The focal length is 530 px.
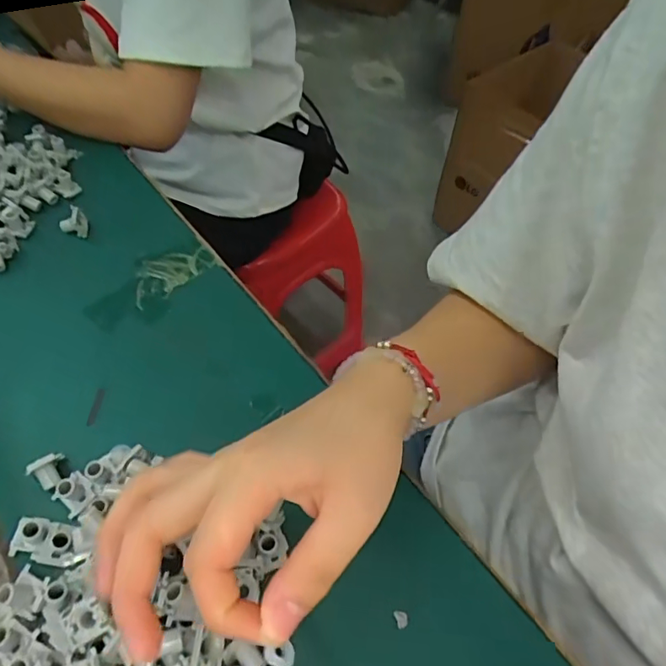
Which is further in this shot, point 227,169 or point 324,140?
point 324,140

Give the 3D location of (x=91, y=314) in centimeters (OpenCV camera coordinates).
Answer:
(-18.0, -1.4, 39.2)

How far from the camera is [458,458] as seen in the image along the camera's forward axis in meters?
0.451

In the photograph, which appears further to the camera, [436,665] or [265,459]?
[436,665]

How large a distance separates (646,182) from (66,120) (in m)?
0.502

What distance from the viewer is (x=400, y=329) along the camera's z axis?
4.517 feet

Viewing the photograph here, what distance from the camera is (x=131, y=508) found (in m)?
0.215

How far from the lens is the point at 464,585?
290mm

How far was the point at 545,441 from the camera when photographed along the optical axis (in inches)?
13.77

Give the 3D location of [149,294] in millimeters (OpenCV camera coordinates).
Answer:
(-139, -29, 397)

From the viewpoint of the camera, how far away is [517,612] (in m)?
0.285

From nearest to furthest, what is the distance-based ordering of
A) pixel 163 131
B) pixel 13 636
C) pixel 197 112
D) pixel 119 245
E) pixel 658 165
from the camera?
pixel 658 165 < pixel 13 636 < pixel 119 245 < pixel 163 131 < pixel 197 112

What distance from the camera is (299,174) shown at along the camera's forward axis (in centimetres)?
79.6

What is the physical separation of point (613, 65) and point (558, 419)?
0.212m

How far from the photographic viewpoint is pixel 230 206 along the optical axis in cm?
71.6

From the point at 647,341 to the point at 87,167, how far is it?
0.467 metres

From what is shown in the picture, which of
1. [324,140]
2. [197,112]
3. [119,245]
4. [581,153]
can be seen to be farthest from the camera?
[324,140]

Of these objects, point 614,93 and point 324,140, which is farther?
point 324,140

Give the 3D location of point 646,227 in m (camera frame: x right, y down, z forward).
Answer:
(0.120, -0.040, 0.201)

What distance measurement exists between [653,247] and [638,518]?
0.125 metres

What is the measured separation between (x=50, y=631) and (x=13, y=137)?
0.436 meters

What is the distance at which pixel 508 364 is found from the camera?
33.4cm

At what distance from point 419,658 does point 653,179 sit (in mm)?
245
